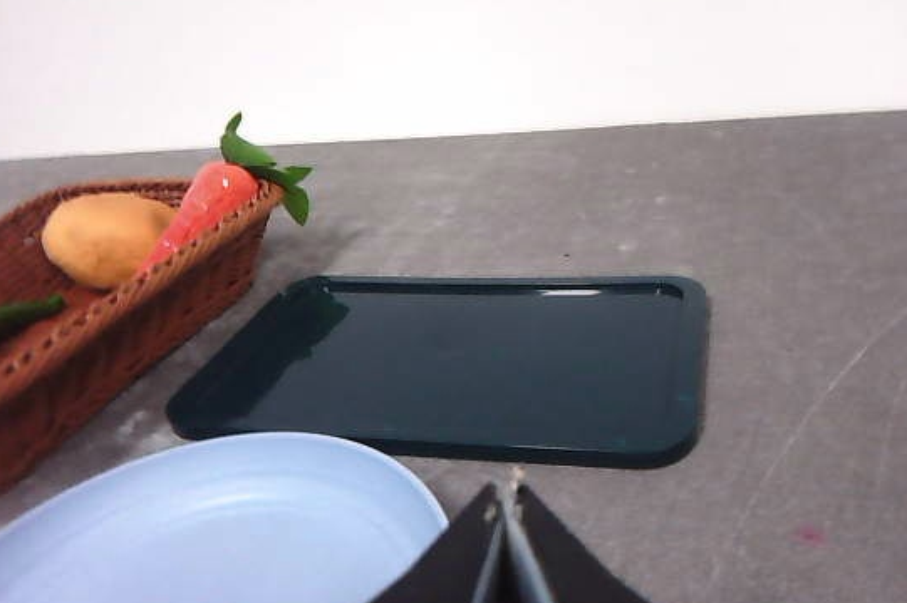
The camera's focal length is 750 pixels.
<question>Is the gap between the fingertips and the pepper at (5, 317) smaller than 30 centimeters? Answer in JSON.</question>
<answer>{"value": false}</answer>
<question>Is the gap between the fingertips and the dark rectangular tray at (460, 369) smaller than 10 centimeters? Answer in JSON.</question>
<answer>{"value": false}</answer>
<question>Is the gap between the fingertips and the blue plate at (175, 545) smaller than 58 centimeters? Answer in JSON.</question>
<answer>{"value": true}</answer>
